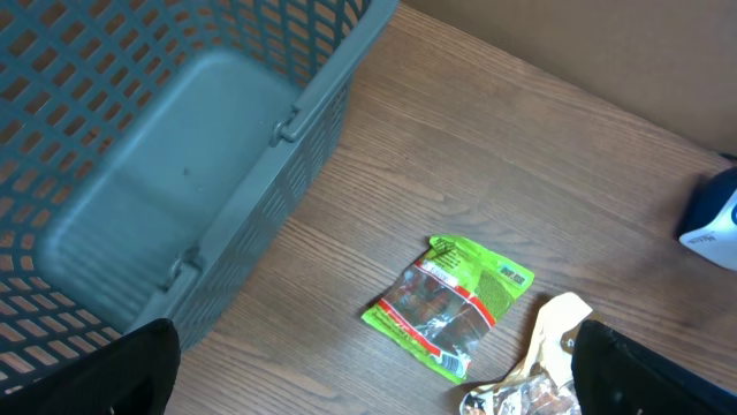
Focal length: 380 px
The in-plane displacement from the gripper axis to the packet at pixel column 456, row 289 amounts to 0.101 m to the right and 0.209 m down.
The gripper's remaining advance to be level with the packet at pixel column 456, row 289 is 0.286 m.
